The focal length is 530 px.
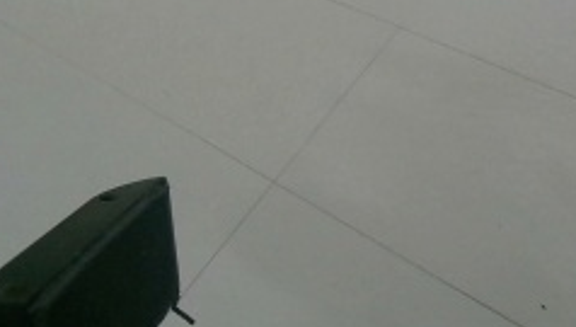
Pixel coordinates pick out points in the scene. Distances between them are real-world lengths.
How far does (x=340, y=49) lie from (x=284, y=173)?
0.217 feet

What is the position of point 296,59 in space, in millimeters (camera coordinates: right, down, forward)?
(5, -47, 243)

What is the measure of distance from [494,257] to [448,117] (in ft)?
0.203

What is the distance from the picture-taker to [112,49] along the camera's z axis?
0.897 feet

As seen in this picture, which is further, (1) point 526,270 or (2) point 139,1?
(2) point 139,1

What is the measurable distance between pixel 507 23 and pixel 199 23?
0.483 ft

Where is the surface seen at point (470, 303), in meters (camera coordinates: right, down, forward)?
(0.062, 0.048, 0.170)

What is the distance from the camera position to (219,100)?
9.49 inches

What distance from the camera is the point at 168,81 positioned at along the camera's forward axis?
0.835 feet

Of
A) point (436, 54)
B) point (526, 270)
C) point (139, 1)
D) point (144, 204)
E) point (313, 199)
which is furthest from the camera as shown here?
point (139, 1)

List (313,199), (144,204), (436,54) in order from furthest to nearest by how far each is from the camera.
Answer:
1. (436,54)
2. (313,199)
3. (144,204)

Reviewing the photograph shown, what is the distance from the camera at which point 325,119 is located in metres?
0.223

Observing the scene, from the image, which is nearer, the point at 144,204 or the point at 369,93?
the point at 144,204

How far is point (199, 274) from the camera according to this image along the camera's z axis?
7.93 inches

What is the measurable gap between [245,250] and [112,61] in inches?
4.97

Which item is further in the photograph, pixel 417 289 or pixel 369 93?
pixel 369 93

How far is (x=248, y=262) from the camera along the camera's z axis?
19.9 cm

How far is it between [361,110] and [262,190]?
0.174ft

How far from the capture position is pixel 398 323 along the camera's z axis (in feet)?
0.569

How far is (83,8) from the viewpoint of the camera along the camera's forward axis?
294mm

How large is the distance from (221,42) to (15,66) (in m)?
0.105

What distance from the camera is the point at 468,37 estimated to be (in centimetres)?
22.6

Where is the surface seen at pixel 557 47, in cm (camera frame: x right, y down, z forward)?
(11.6, -5.0, 21.2)
